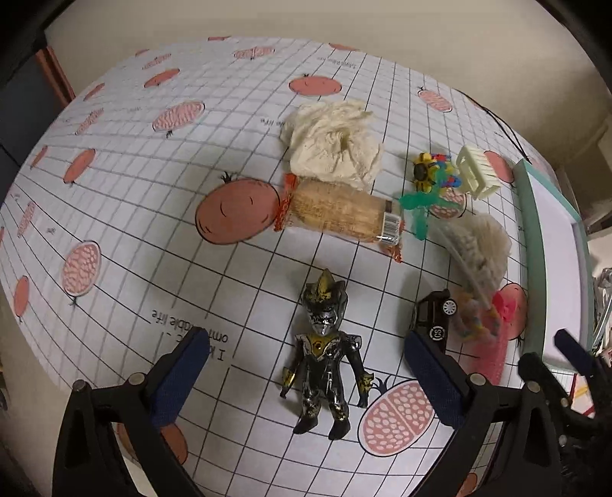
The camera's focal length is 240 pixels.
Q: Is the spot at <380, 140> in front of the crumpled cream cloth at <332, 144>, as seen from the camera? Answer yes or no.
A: No
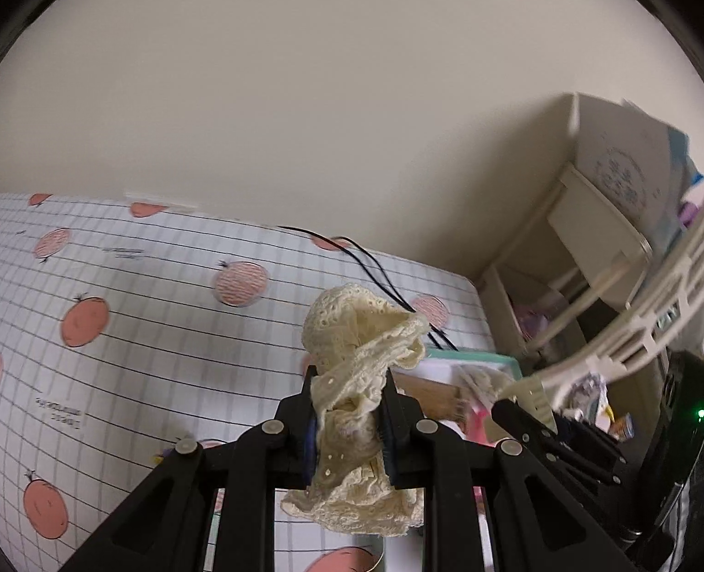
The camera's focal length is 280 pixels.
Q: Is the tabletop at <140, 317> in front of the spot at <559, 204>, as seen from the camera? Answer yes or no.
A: Yes
